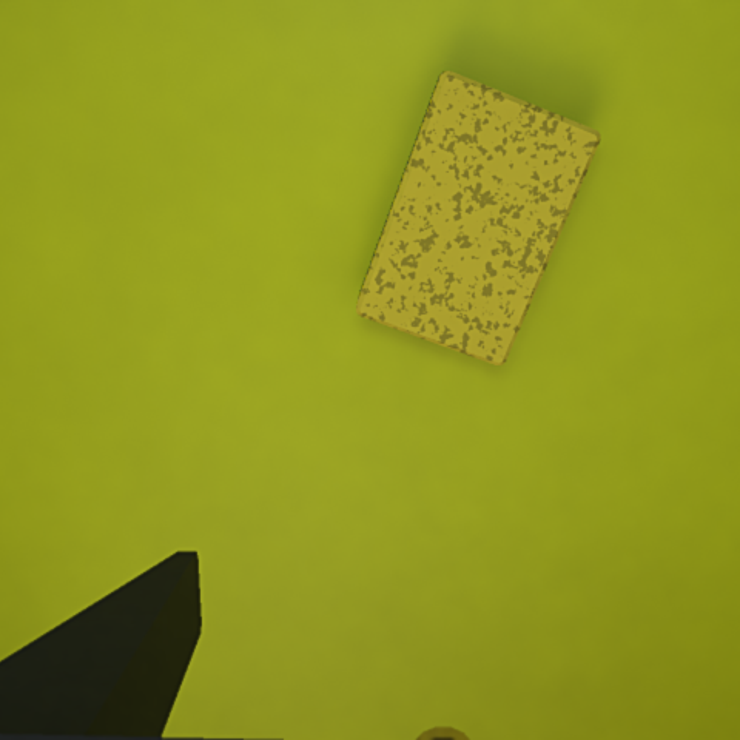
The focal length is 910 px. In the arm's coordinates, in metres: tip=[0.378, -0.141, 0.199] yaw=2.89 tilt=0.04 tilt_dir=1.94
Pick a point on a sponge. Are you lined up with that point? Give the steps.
Sponge: at (475, 218)
Going straight down, the gripper lands at: (457, 234)
Gap right in the image ≈ 0.007 m
Gap up in the image ≈ 0.008 m
Image right, in the arm's axes = (cos(yaw), sin(yaw)) = (cos(2.89), sin(2.89)) = (-0.969, 0.249)
Image up, in the arm's axes = (-sin(yaw), cos(yaw)) = (-0.249, -0.969)
Move = gap right × image right + gap up × image up = 0.007 × (-0.969, 0.249) + 0.008 × (-0.249, -0.969) = (-0.009, -0.006) m
Target = tip + move = (0.378, -0.141) + (-0.009, -0.006) = (0.369, -0.147) m
Length of the move = √((-0.009)² + (-0.006)²) = 0.011 m
Lined up (within 0.02 m)? 0.011 < 0.02, so yes
